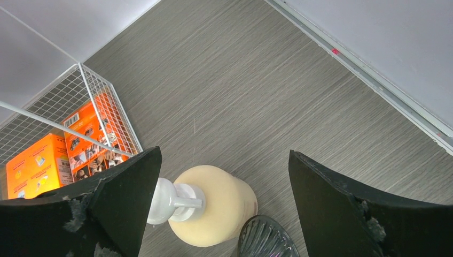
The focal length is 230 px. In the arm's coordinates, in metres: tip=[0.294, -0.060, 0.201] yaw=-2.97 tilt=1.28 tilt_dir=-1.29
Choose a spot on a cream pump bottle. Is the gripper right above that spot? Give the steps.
Cream pump bottle: at (207, 217)
Where the gripper would land: (270, 190)
Gap right in the image ≈ -0.036 m
Gap up in the image ≈ -0.036 m
Image right, in the arm's axes = (cos(yaw), sin(yaw)) = (cos(-2.97), sin(-2.97)) = (-0.985, -0.171)
Image up, in the arm's axes = (-sin(yaw), cos(yaw)) = (0.171, -0.985)
Move = gap right · image right + gap up · image up = -0.036 · (-0.985, -0.171) + (-0.036) · (0.171, -0.985) = (0.029, 0.042) m
New position = tip + move = (0.294, -0.060) + (0.029, 0.042) = (0.323, -0.018) m
Length of the move = √(0.029² + 0.042²) = 0.051 m
Lined up (within 0.02 m)? 0.051 ≥ 0.02, so no
